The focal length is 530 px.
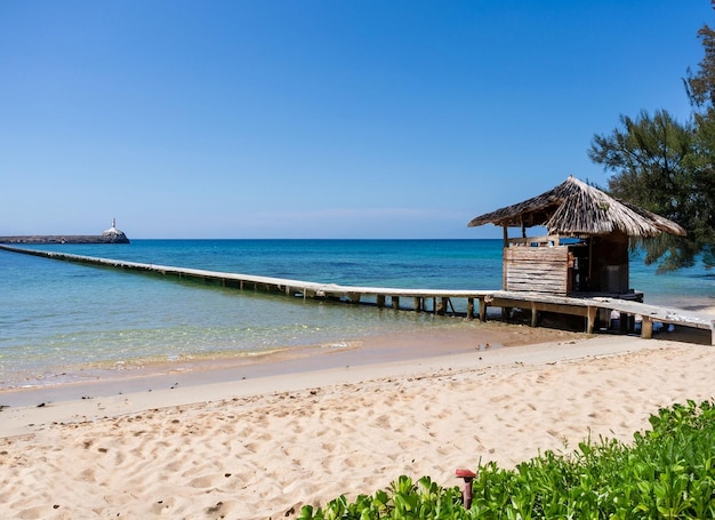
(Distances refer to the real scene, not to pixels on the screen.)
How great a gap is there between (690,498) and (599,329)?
1213 centimetres

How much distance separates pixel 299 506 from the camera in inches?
149

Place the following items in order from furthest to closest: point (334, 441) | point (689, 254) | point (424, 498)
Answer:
point (689, 254) → point (334, 441) → point (424, 498)

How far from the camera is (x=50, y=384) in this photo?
336 inches

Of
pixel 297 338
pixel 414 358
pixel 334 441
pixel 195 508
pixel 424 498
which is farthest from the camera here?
pixel 297 338

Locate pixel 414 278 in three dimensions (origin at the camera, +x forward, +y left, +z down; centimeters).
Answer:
(3425, -363, 117)

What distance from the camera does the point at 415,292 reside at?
57.0ft

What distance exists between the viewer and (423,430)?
216 inches

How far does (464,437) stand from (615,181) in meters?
18.9

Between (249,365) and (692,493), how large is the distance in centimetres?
847

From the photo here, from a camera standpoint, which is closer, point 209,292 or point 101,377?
point 101,377

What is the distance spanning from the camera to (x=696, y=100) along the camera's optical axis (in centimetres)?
1997

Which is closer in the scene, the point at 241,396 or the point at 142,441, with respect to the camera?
the point at 142,441

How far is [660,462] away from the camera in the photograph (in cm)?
288

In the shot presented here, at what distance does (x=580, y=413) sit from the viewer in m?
5.86

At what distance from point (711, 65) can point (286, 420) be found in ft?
67.4

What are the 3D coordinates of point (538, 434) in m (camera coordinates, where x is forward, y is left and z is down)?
(5.20, -1.77, 1.71)

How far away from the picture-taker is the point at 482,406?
6.27 metres

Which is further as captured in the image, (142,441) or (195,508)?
(142,441)

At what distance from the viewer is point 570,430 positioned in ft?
17.4

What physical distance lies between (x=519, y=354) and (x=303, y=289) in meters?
12.4

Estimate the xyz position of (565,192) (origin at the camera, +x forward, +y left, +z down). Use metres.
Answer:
(13.80, -5.40, -1.75)

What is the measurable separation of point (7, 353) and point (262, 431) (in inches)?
325
